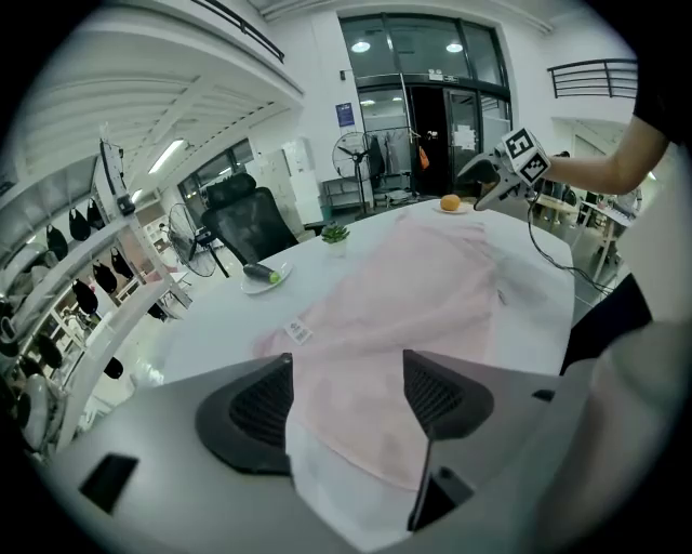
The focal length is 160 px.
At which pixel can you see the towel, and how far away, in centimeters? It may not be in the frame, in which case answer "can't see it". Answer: <416, 292>, 28.2 centimeters
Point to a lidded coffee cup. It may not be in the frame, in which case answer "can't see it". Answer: can't see it
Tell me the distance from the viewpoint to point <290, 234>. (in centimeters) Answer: Approx. 115.7 centimeters.
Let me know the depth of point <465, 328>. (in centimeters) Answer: Approx. 20.7 centimeters.
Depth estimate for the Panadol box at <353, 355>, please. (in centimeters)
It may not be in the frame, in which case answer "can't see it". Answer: can't see it
